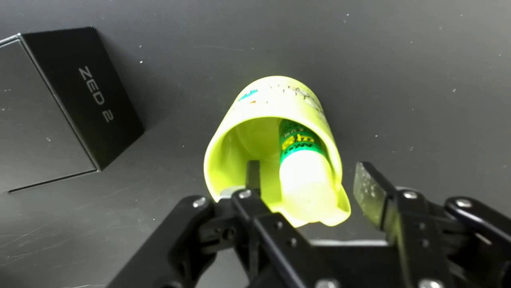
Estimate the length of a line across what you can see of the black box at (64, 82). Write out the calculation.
Real span ≈ 10.7 cm
Edges: (59, 30), (73, 176)
Span in the image = √((73 - 59)² + (176 - 30)²) = 147 px
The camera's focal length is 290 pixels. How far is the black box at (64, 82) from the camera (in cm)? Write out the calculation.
Depth = focal length × real span / span in the image = 290 × 10.7 / 147 = 21.1 cm
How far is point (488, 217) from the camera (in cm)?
10.8
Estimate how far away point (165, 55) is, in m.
0.26
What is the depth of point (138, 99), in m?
0.28
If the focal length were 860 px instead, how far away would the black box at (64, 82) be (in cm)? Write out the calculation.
Depth = focal length × real span / span in the image = 860 × 10.7 / 147 = 62.6 cm
